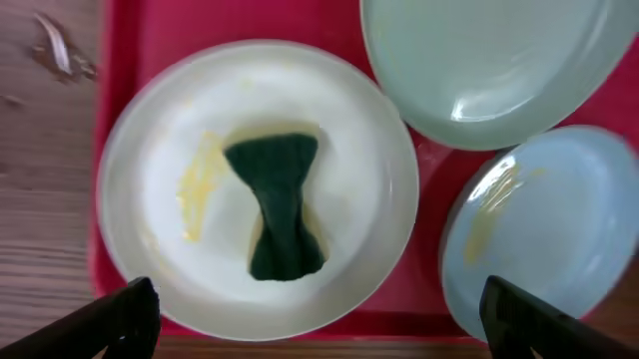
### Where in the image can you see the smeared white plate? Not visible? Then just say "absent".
column 161, row 150

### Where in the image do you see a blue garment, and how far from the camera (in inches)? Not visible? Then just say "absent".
absent

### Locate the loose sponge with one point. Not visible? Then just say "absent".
column 277, row 203

